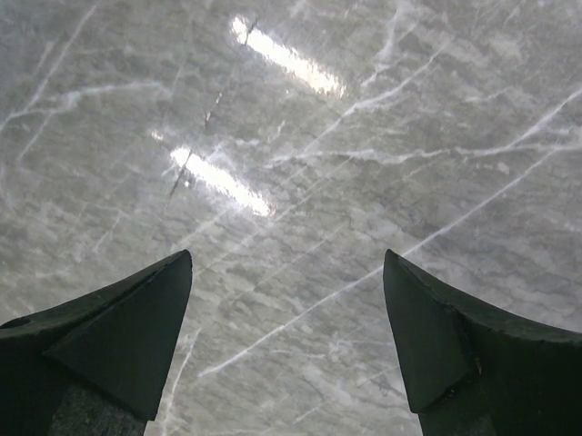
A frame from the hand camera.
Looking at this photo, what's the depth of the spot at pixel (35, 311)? Approx. 34.9 cm.
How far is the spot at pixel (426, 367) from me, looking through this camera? Approx. 9.8 cm.
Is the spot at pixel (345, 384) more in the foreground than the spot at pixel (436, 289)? No.
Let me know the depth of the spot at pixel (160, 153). Approx. 28.6 cm.
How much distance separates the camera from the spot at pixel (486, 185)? Approx. 24.1 cm.
